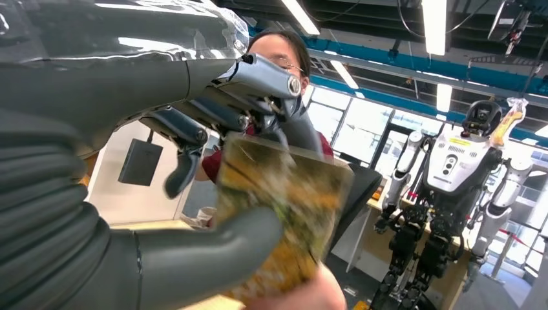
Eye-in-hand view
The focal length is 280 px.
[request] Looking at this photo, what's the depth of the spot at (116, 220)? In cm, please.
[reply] 50 cm.
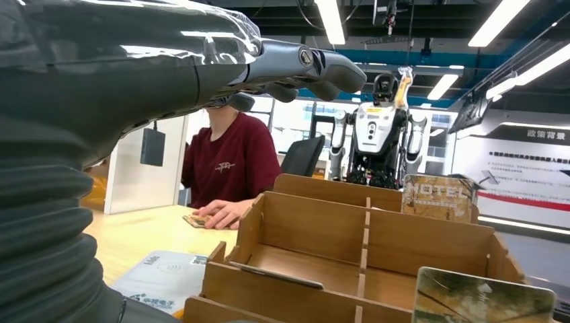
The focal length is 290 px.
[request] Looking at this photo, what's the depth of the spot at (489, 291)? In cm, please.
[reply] 10 cm.
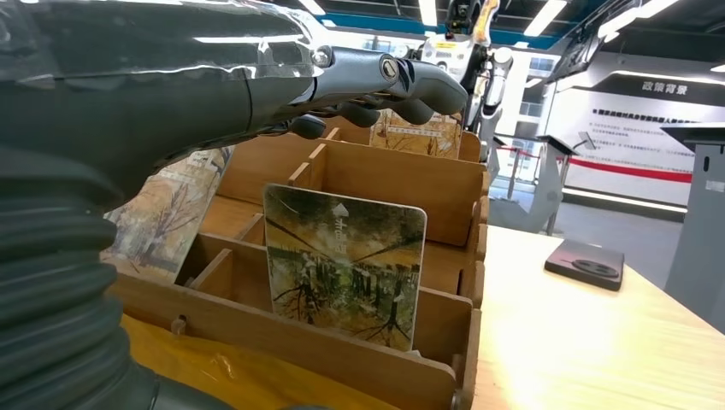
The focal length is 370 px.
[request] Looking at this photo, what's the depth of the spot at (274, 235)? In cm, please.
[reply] 10 cm.
